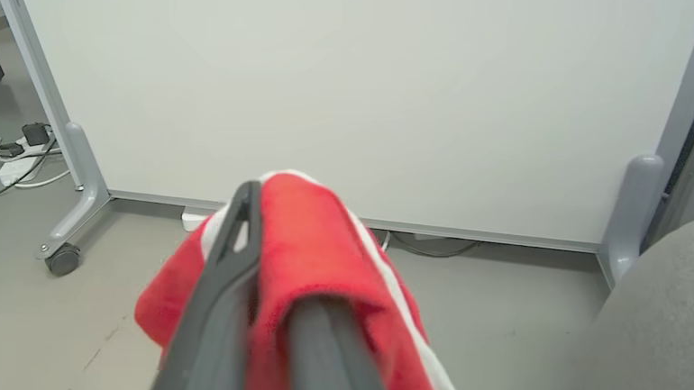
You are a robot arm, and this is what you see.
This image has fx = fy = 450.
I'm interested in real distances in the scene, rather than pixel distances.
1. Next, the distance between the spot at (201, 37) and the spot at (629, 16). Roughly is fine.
0.54 metres
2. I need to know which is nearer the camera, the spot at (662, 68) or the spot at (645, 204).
the spot at (662, 68)
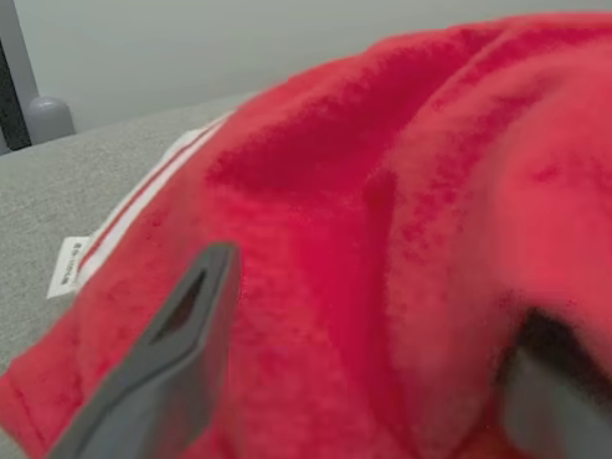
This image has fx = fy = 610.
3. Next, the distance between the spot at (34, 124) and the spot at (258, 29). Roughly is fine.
0.24 metres
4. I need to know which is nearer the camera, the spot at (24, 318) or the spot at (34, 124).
the spot at (24, 318)
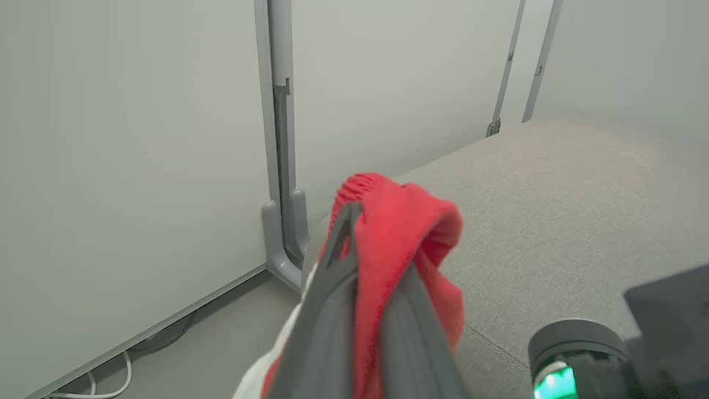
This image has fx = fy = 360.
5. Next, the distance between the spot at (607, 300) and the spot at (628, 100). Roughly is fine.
1.08 metres
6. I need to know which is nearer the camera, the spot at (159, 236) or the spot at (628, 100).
the spot at (159, 236)
